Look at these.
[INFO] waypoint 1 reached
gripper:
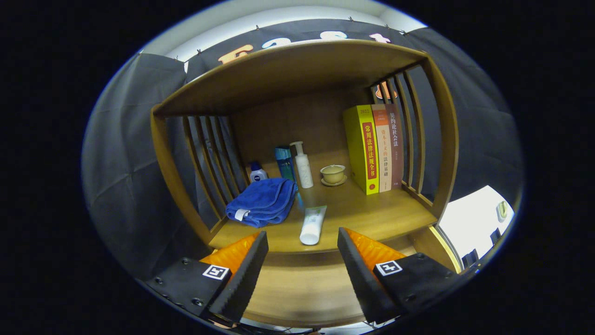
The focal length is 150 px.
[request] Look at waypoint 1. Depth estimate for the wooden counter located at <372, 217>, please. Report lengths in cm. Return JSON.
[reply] {"answer_cm": 30.5}
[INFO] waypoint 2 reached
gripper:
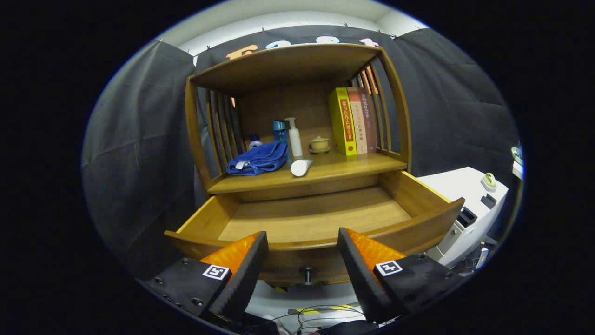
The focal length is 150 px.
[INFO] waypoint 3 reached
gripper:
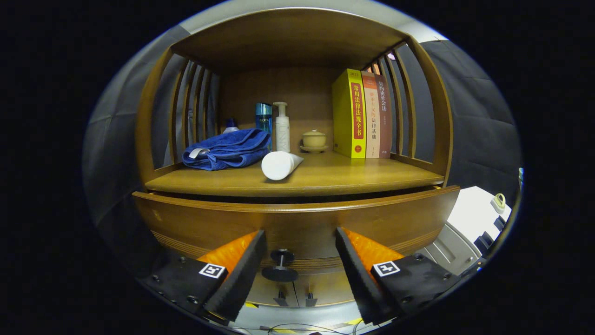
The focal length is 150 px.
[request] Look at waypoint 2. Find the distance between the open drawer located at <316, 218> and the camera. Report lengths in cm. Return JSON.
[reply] {"answer_cm": 39.1}
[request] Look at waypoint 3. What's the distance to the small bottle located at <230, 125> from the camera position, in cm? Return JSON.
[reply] {"answer_cm": 45.0}
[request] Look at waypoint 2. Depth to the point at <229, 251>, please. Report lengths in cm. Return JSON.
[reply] {"answer_cm": 10.0}
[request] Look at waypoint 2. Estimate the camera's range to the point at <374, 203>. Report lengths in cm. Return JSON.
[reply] {"answer_cm": 40.1}
